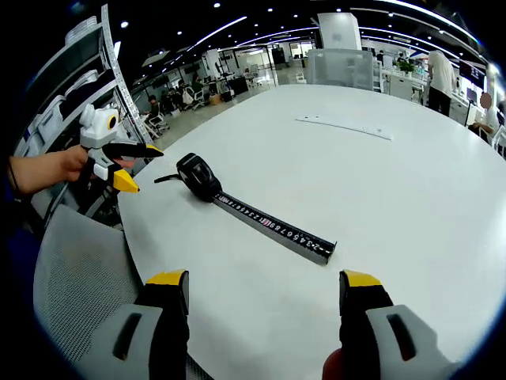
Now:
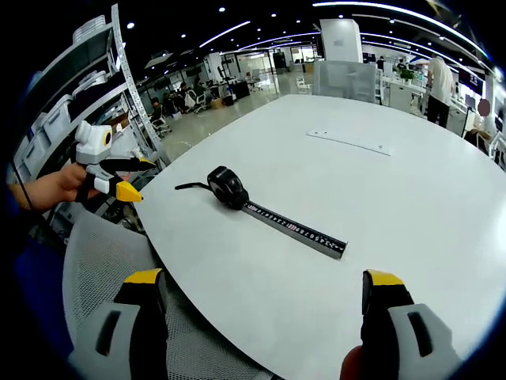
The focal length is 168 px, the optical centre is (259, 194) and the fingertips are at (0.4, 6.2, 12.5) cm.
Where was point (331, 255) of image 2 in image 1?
[316, 261]
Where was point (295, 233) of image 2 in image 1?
[270, 231]
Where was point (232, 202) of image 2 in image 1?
[202, 193]
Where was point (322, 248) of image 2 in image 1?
[304, 251]
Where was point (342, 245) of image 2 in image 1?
[329, 246]
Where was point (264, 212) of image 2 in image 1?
[236, 204]
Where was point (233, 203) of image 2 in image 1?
[204, 195]
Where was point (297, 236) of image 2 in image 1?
[272, 234]
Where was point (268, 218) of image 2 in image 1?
[239, 211]
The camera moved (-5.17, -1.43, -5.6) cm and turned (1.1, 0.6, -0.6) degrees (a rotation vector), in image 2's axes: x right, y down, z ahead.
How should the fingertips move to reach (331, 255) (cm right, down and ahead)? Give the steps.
Match in image 1: (316, 261)
Lens distortion: too large to triangulate
Estimated depth ~ 24.7 cm
Right of the camera ~ 12.0 cm
Down from the camera ~ 10.1 cm
From the fingertips = (right, down, depth) - fingertips = (12.0, 10.1, 24.7) - (0.4, 6.2, 12.5) = (11.6, 3.9, 12.2) cm
Between the fingers? no
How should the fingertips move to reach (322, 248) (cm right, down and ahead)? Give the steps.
Match in image 1: (304, 251)
Lens distortion: too large to triangulate
Estimated depth ~ 25.2 cm
Right of the camera ~ 10.4 cm
Down from the camera ~ 8.8 cm
From the fingertips = (right, down, depth) - fingertips = (10.4, 8.8, 25.2) - (0.4, 6.2, 12.5) = (10.0, 2.6, 12.7) cm
Between the fingers? no
